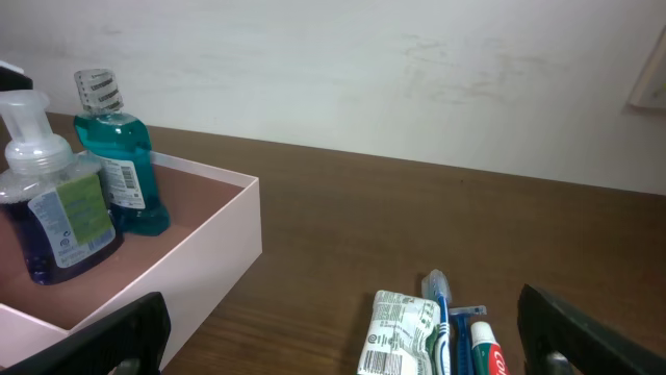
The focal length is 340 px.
1. How far from the camera would you say the teal bottle seen at 123,161 is?
about 325 millimeters
2. In three-dimensional space, how far apart are the packet seen at 401,333 and the teal bottle seen at 123,161?
about 295 millimeters
3. Is the packet seen at 401,333 less than 200 millimeters from the camera? True or false?
false
4. How far is the spot at 521,150 from where the picture was taken?
about 576 millimeters
5. The spot at 19,223 from the spot at 510,51, distance?
about 623 millimeters
6. Estimate how far from the lens the spot at 304,160 is.
about 584 millimeters
7. What is the distance between the camera and the spot at 136,26?
about 593 millimeters
